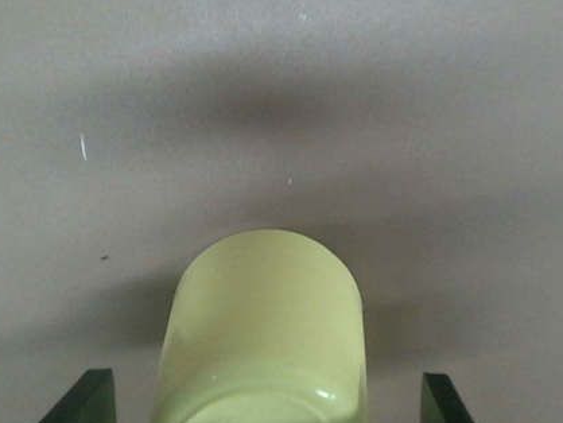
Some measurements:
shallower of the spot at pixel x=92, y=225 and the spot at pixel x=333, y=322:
spot at pixel x=333, y=322
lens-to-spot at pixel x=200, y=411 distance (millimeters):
123
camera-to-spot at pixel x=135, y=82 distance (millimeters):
186
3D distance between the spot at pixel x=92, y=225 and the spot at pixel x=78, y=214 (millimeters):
6
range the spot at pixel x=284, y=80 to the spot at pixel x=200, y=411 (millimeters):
114
